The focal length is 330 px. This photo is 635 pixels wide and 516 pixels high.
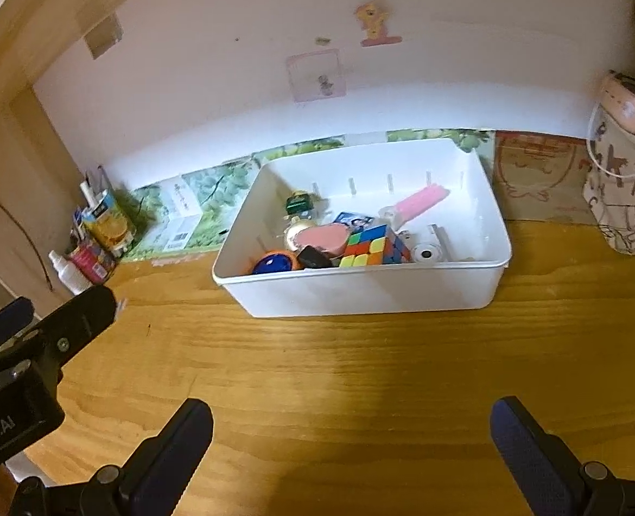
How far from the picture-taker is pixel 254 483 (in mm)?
269

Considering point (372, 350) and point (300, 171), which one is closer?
point (372, 350)

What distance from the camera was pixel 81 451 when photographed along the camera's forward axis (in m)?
0.340

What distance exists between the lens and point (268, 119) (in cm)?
46.9

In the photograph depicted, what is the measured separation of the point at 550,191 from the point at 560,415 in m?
0.352

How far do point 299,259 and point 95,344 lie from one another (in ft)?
1.329

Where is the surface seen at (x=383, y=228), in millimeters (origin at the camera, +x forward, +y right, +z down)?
(352, 69, -32)

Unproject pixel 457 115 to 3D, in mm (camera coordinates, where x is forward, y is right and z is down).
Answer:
(404, 185, -201)

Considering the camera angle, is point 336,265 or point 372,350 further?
point 336,265

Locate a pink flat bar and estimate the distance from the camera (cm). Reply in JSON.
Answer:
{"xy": [421, 203], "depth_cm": 45.2}

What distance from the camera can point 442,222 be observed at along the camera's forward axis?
43.6cm

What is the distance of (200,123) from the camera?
48.8 cm

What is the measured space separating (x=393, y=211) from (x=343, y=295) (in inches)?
6.45

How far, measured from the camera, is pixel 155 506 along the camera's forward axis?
0.062 meters

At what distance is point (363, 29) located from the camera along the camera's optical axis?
348mm

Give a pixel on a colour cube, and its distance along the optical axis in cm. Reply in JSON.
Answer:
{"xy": [373, 244], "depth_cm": 34.8}

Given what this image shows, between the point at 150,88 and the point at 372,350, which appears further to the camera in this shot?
the point at 150,88

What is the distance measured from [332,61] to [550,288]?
392mm

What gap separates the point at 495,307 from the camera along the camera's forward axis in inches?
12.93
